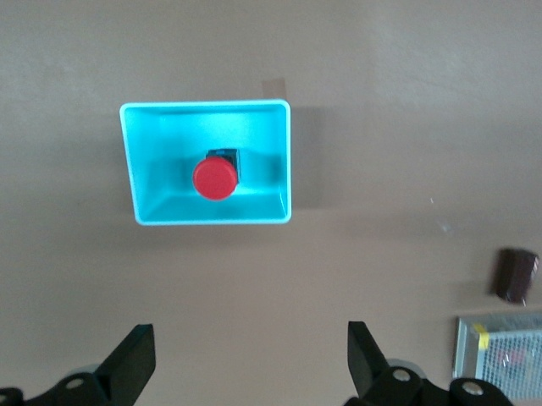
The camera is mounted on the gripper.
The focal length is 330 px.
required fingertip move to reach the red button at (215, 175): left: 3.9 centimeters, up: 7.8 centimeters, forward: 12.2 centimeters
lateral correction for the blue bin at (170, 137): left
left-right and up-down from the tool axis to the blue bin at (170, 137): left: 9.8 centimeters, up: 11.9 centimeters
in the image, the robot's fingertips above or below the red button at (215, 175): below
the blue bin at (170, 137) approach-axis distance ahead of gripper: 19.0 centimeters
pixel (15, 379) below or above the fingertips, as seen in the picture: below
